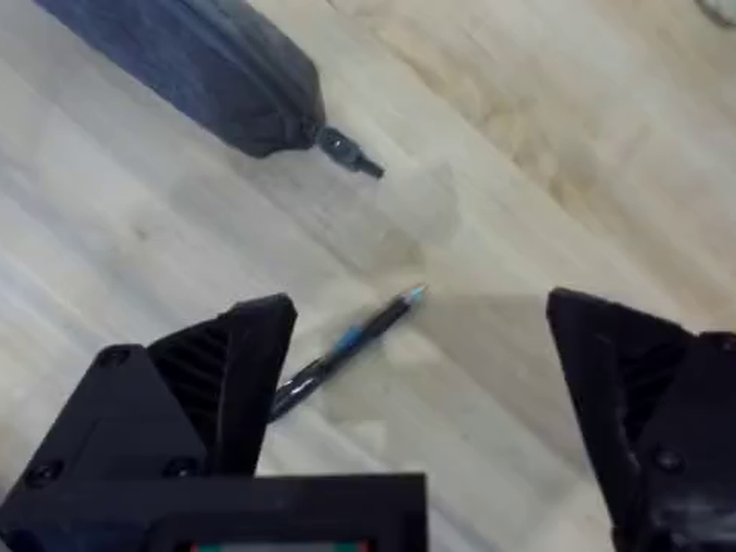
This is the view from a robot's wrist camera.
the depth at the pen at (342, 356) in centimetres?
39.3 cm.
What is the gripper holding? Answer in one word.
Nothing
what depth is the surface at (454, 322) at
I need it in centimetres.
39.8 cm.
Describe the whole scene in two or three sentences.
A black two-fingered gripper is open above a light wooden surface. A dark pen with a blue band lies on the wood near the left finger, and a dark zippered pouch sits at the upper left. Part of another object just shows at the top right corner.
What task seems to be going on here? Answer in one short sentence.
The gripper seems to be getting ready to pick up the pen, perhaps to put it in the pouch.
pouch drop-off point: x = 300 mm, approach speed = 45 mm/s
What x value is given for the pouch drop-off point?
300 mm
